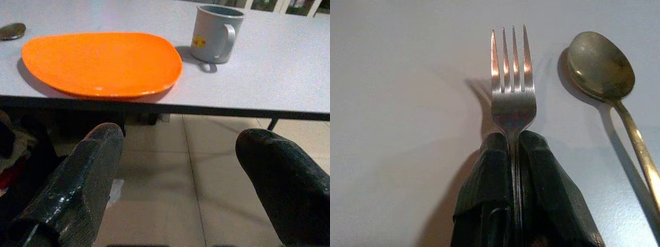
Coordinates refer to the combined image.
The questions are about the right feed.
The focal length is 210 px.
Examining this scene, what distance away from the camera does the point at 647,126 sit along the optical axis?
112 millimetres

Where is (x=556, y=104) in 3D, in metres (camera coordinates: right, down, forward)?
(0.036, -0.011, 0.126)

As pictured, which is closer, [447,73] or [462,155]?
[462,155]

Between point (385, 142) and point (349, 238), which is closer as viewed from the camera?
point (349, 238)

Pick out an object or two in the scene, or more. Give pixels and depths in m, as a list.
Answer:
- silver fork [512, 98]: 0.113 m

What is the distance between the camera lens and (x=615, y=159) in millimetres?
105

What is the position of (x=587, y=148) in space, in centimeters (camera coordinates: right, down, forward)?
(4.8, 1.4, 11.1)

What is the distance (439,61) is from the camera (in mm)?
152

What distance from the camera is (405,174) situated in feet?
0.346

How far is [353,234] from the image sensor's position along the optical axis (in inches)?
3.65

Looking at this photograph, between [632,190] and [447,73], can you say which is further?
[447,73]

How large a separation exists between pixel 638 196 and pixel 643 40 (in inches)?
4.62

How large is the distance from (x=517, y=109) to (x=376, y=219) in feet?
0.279

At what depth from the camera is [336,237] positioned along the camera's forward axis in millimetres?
93

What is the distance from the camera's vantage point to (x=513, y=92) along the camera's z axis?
0.375 feet

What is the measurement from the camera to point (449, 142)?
115 mm

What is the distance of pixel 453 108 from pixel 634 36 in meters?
0.143

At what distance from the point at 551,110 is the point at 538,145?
0.160ft
